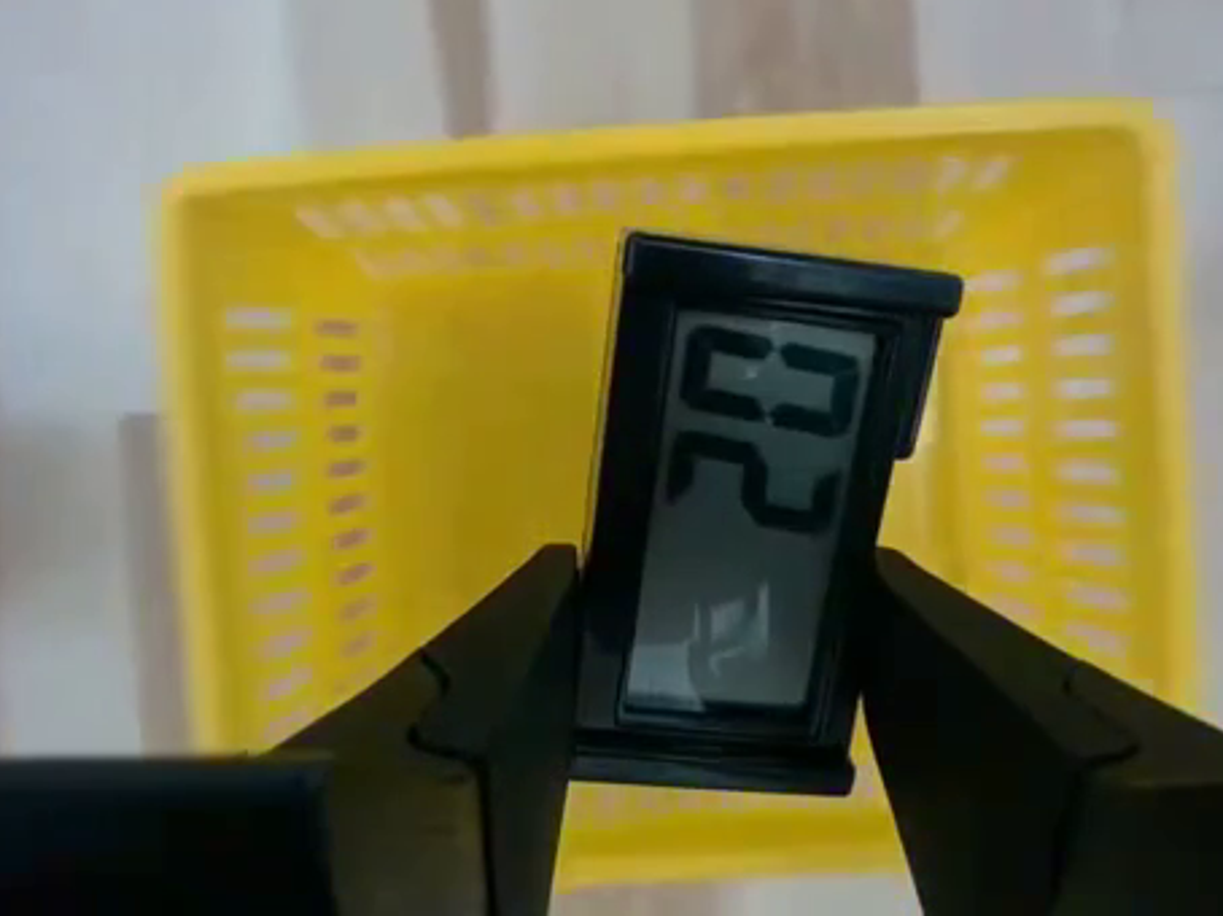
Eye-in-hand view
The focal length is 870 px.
Pushing the yellow basket @ column 386, row 278 to the grey display @ column 771, row 375 moves it, in depth from the camera, closer
If the grey display @ column 771, row 375 were picked up and set down at the yellow basket @ column 386, row 278, it would have traveled across the image to the left.
